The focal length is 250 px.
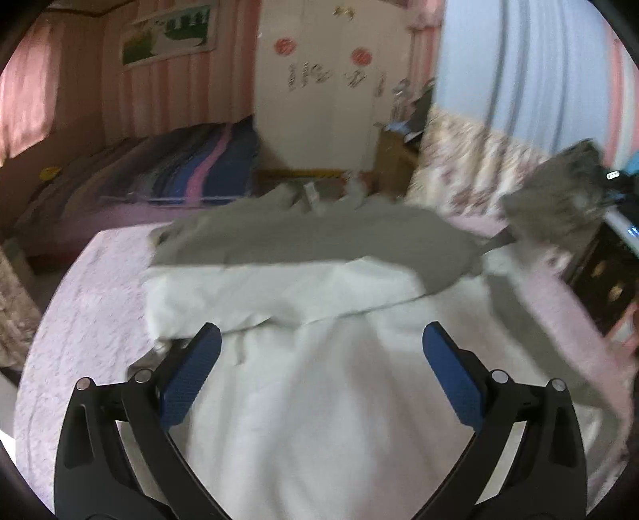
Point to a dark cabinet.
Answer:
(599, 280)

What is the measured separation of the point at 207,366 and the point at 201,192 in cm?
118.8

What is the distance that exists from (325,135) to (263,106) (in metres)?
0.715

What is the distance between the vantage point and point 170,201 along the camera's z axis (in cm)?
104.8

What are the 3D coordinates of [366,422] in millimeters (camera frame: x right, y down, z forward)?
(42, 151, 186)

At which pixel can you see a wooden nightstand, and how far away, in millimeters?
[395,159], 1740 millimeters

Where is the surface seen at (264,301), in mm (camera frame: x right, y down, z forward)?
(-62, 50, 268)

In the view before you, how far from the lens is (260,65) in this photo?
1.764 m

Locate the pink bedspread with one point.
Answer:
(88, 320)

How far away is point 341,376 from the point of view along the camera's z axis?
0.228 m

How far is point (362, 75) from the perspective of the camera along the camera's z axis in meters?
1.986

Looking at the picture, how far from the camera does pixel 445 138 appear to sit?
1.618 ft

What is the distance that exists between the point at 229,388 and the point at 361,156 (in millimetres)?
2721

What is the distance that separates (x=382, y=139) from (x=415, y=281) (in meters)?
1.900

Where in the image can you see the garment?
(559, 196)

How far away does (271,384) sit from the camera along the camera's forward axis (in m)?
0.223

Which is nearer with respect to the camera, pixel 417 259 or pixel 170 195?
pixel 417 259

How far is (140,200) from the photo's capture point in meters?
1.004

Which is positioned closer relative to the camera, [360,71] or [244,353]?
[244,353]

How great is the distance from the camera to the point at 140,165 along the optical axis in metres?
1.258
